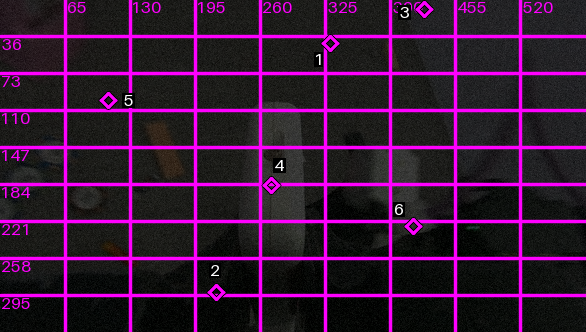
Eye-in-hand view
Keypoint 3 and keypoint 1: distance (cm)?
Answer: 41.1cm.
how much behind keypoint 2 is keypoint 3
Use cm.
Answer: 87.6cm.
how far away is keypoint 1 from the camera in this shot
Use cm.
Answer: 70.5cm.
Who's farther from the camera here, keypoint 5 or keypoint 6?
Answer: Keypoint 5.
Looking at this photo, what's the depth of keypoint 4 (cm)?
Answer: 8.8cm.
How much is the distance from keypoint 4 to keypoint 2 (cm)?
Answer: 3.3cm.
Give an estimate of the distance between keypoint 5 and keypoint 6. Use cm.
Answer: 38.9cm.
